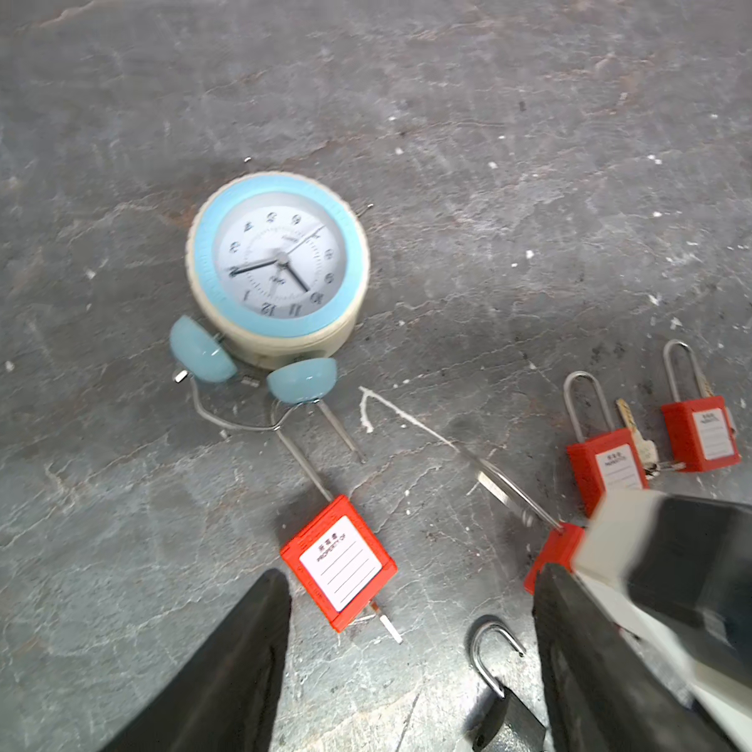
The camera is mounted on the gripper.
What's the lateral misalignment of the shackle at (487, 625) relative to the jaws?
right 0.043 meters

Right or left: which way to slide the gripper toward the red padlock at (604, 458)?
right

Figure out whether the alarm clock lies left or right of the hand.
left

Homework: given the wrist camera view, must the robot's hand move up or down to point directly at the shackle at (487, 625)?
down

